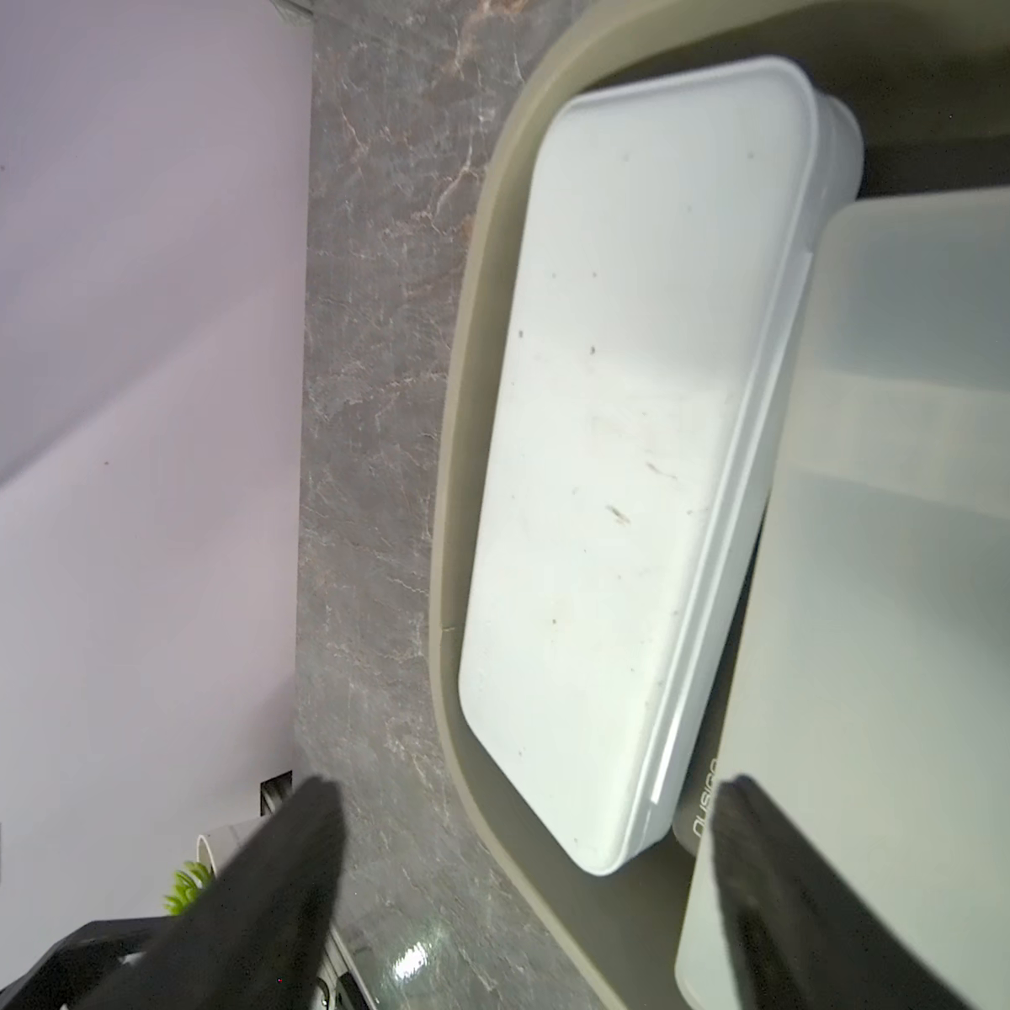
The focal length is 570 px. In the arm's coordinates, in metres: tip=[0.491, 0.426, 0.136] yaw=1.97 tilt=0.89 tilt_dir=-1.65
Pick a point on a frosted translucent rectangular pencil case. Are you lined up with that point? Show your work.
Frosted translucent rectangular pencil case: at (979, 525)
Going straight down, the gripper lands at: (746, 682)
Error right in the image ~ 0.047 m
Error up in the image ~ 0.044 m
Image right, in the arm's axes = (cos(yaw), sin(yaw)) = (cos(1.97), sin(1.97)) = (-0.389, 0.921)
Image up, in the arm's axes = (-sin(yaw), cos(yaw)) = (-0.921, -0.389)
Move = error right * image right + error up * image up = 0.047 * (-0.389, 0.921) + 0.044 * (-0.921, -0.389) = (-0.059, 0.026) m
Goal = tip + move = (0.491, 0.426) + (-0.059, 0.026) = (0.432, 0.452) m
Length of the move = sqrt((-0.059)**2 + 0.026**2) = 0.064 m
Lined up (within 0.02 m)? 0.064 >= 0.02, so no
